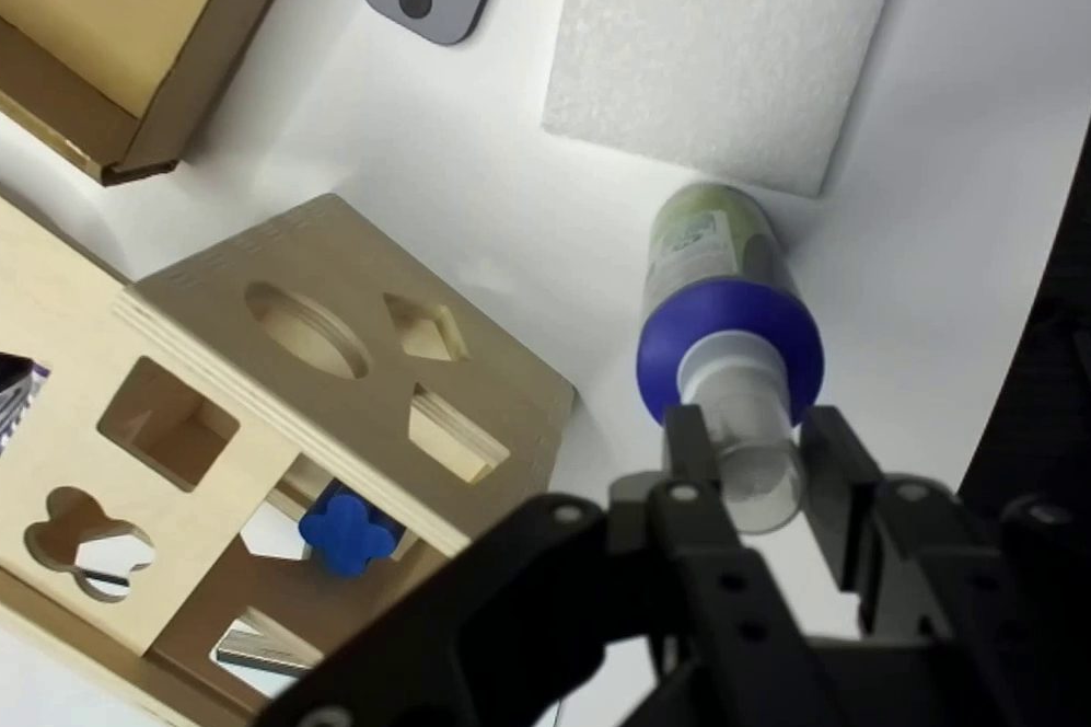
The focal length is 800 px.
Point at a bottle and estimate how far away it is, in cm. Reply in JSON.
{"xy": [730, 356], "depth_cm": 19.4}
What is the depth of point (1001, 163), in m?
0.320
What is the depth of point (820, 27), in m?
0.299
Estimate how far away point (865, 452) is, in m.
0.143
